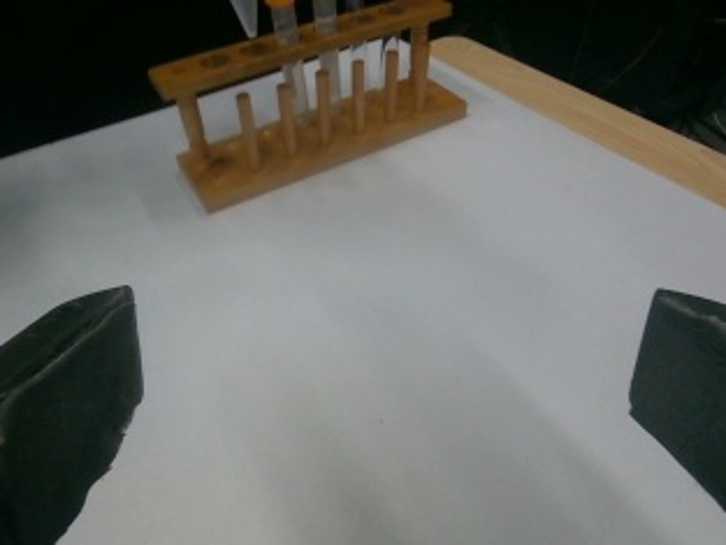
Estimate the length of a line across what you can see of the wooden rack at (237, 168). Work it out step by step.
Real span ~ 20.6 cm
Edge pixels: (189, 137), (427, 58)
Apparent span = sqrt((427 - 189)**2 + (137 - 58)**2) = 251 px
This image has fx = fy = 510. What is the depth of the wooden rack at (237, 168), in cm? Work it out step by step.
Distance from the camera = focal length * real span / apparent span = 510 * 20.6 / 251 = 41.9 cm
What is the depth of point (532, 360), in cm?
26.8
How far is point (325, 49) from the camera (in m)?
0.37
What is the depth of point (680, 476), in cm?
22.2
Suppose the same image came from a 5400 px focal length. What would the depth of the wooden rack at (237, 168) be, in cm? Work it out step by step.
Distance from the camera = focal length * real span / apparent span = 5400 * 20.6 / 251 = 443.2 cm
